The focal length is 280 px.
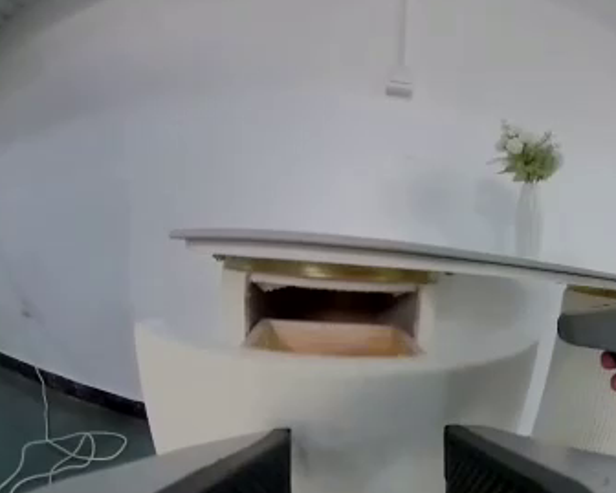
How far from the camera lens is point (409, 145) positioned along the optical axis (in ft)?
2.791

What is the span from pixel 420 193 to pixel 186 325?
923 mm

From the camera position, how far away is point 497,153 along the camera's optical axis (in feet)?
2.606

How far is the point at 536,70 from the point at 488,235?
0.708 meters

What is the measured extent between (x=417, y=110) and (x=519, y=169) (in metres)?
0.422

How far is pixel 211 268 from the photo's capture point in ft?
3.113

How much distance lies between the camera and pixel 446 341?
2.533ft

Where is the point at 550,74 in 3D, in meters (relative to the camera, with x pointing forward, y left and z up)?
(0.762, -0.875, 0.730)

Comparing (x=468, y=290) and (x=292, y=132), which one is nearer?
(x=468, y=290)

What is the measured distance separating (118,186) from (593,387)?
1628 mm

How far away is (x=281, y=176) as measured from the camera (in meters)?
0.919

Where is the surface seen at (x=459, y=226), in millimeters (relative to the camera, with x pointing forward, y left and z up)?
(809, -478, 79)

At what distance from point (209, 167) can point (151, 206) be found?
265mm

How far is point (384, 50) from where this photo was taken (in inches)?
34.61

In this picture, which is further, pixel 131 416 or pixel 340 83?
pixel 131 416

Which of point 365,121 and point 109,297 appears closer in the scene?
point 365,121

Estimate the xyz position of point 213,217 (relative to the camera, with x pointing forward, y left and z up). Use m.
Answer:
(0.954, 0.319, 0.103)

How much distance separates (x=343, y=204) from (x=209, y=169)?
0.473 meters

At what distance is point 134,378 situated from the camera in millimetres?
1005

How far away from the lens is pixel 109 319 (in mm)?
1030

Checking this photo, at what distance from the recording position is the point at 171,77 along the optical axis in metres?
1.011
